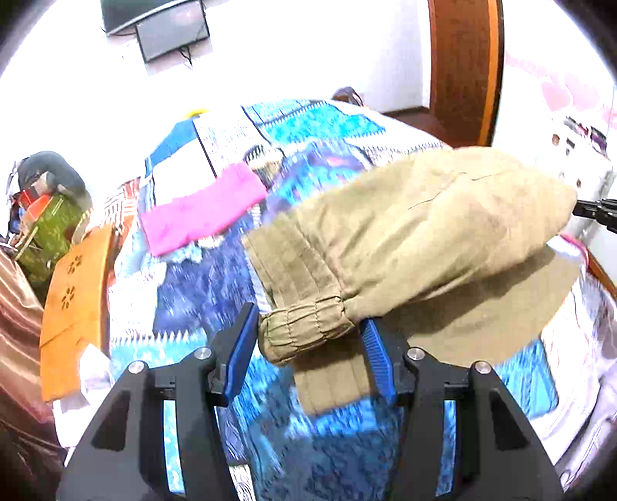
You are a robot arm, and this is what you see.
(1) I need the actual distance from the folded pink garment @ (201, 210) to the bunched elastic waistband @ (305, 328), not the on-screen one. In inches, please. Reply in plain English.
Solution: Roughly 15.9 inches in a straight line.
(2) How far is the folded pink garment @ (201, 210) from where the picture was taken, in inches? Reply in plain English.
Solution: It's roughly 17.0 inches from the lens.
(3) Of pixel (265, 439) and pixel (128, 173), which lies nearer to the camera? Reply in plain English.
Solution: Pixel (265, 439) is closest.
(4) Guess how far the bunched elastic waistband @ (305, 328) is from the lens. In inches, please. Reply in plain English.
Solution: Looks like 4.3 inches.
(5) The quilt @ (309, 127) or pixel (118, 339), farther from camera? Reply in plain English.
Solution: I think the quilt @ (309, 127).
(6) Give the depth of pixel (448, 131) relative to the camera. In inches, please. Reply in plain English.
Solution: 67.0 inches or so.
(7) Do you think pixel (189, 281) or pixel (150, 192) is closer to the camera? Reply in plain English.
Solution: Pixel (189, 281), it seems.
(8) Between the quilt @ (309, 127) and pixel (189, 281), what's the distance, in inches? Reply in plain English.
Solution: About 17.5 inches, straight-line.
